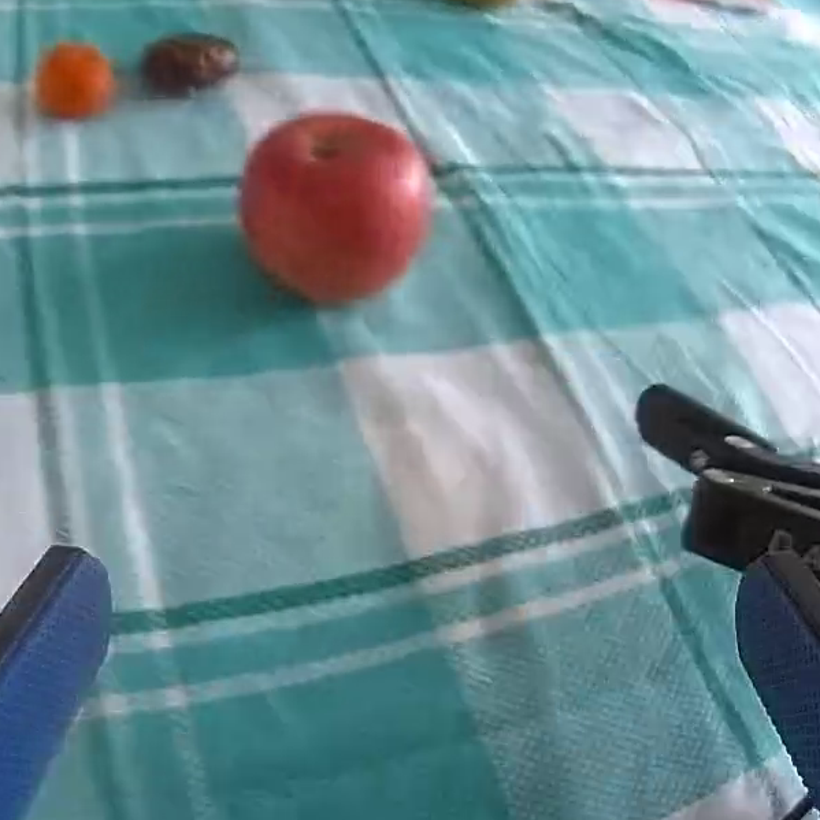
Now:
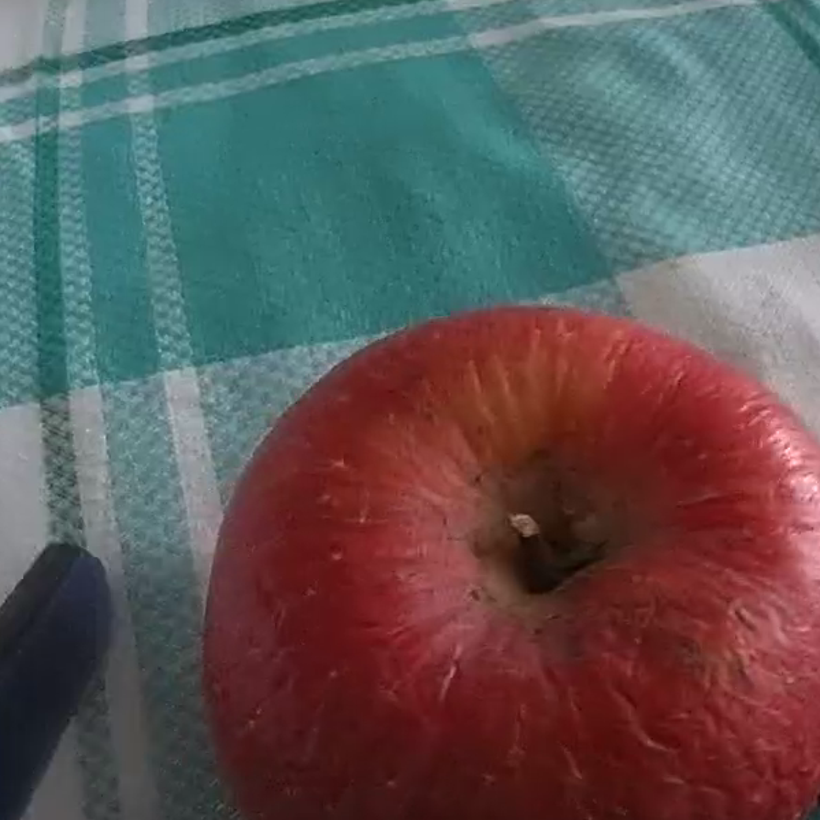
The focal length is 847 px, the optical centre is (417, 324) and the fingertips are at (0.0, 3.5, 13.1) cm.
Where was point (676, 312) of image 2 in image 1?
[365, 384]
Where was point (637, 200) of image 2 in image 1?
[353, 323]
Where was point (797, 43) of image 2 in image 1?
[472, 235]
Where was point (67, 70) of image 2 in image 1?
[31, 196]
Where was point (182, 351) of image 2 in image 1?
[113, 380]
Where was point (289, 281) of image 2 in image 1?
[167, 350]
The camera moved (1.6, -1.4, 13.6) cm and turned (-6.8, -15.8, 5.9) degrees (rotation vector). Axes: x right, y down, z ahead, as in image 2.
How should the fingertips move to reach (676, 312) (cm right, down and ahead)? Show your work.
Same point in image 1: (365, 384)
Lens distortion: too large to triangulate
Estimated depth ≈ 14.1 cm
Right of the camera ≈ 4.5 cm
Down from the camera ≈ -0.2 cm
From the fingertips = (right, down, depth) − fingertips = (4.5, -0.2, 14.1) − (0.0, 3.5, 13.1) = (4.5, -3.7, 1.0) cm
Would the fingertips close on that exact spot? no
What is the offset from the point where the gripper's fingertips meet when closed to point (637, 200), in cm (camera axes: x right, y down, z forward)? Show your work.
Same point in image 1: (353, 323)
Lens distortion: too large to triangulate
Estimated depth ≈ 15.6 cm
Right of the camera ≈ 4.2 cm
Down from the camera ≈ -2.4 cm
From the fingertips = (right, down, depth) − fingertips = (4.2, -2.4, 15.6) − (0.0, 3.5, 13.1) = (4.2, -5.9, 2.5) cm
Would the fingertips close on that exact spot? no
